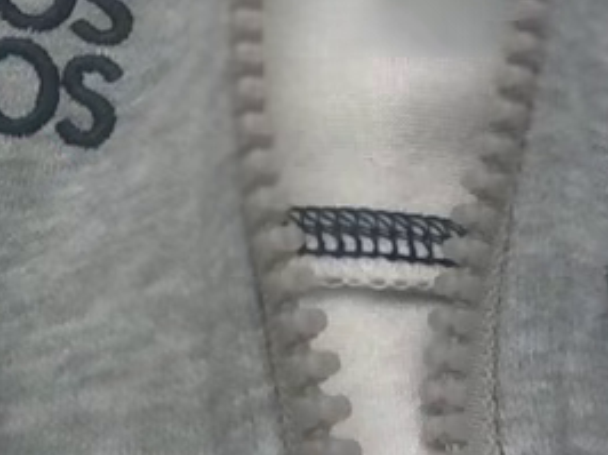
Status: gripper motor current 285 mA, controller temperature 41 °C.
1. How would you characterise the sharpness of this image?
Soft and somewhat blurry.
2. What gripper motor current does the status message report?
285 mA.
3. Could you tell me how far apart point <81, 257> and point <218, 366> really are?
2 cm
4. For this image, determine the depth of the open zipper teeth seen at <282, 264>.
9 cm
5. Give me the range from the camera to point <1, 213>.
10 cm
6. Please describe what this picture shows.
The picture shows a close-up of a grey garment with an open zipper, pale fabric behind it crossed by a band of dark stitching, and dark embroidered lettering at the upper left.
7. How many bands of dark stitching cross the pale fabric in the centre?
One.
